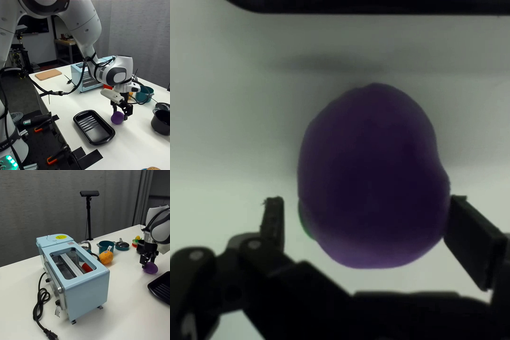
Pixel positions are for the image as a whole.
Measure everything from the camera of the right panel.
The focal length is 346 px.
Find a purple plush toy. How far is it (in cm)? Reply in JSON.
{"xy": [371, 170], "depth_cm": 12.5}
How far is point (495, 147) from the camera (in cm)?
18.3
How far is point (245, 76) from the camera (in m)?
0.184
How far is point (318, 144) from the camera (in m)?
0.138
